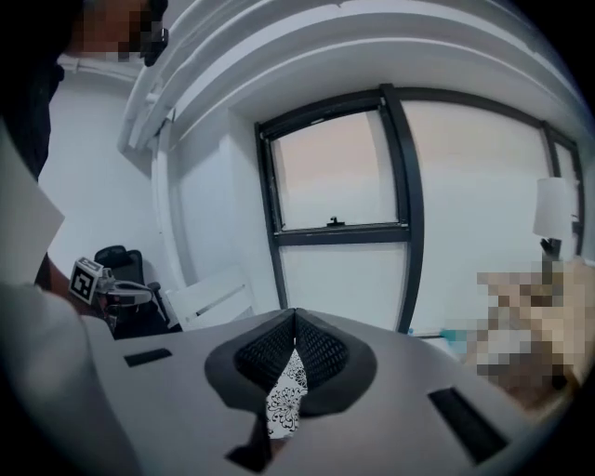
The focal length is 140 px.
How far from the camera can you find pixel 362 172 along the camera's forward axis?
2.395 ft

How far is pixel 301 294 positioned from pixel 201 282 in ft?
2.52

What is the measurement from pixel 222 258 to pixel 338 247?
30.17 inches

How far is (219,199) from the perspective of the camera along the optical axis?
2.525 feet

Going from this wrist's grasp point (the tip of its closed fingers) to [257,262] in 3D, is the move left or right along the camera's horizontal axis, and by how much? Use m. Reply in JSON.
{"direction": "left", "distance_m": 0.256}

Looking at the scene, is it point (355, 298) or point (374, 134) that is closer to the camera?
point (374, 134)

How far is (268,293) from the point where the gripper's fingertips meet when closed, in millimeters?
934

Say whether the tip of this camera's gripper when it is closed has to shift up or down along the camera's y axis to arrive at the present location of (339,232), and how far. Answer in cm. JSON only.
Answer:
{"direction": "up", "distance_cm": 8.6}

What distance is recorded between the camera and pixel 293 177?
90.3 centimetres

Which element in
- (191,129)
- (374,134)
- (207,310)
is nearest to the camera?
(207,310)

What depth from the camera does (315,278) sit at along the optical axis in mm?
980

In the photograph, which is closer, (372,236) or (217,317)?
(217,317)

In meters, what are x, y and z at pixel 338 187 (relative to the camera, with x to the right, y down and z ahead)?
(0.246, -0.309, 0.802)

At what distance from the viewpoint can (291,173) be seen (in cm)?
90.1

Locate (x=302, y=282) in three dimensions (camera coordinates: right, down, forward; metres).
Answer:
(0.034, 0.332, 1.035)

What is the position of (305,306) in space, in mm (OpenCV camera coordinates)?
(59, 552, 1075)

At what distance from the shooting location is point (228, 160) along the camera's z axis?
2.220 feet

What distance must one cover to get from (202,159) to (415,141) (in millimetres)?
1307

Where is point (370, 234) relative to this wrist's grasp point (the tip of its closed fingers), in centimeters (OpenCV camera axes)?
(41.3, -7.4, 63.0)

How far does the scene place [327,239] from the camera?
0.85 meters

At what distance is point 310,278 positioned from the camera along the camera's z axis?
100.0 cm

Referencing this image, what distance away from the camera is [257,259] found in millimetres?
877

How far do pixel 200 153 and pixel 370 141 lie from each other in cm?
111.5

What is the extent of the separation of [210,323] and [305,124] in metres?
1.19

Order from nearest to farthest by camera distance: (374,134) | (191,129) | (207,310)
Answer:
1. (207,310)
2. (374,134)
3. (191,129)

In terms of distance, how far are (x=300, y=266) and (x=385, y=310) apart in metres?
0.68
